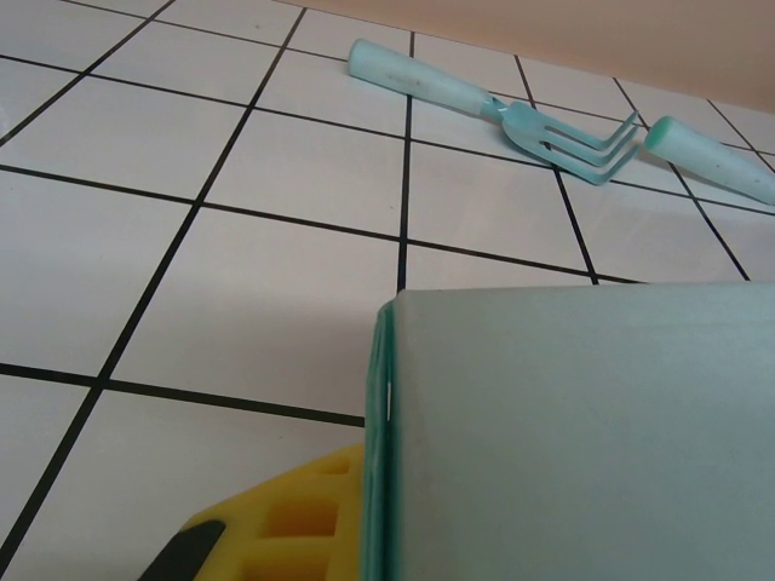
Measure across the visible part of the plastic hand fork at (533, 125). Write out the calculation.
Real size: about 18.9 cm
Endpoints: (376, 84), (636, 153)
Size in pixels = sqrt((636 - 376)^2 + (153 - 84)^2) = 269 px
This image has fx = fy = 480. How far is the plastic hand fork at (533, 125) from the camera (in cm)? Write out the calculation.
Depth = focal length * real size / size in pixels = 480 * 18.9 / 269 = 33.7 cm
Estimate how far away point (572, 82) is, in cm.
42.8
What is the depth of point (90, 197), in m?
0.21
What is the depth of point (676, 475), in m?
0.04
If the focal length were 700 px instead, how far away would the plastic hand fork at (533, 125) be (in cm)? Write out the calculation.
Depth = focal length * real size / size in pixels = 700 * 18.9 / 269 = 49.2 cm
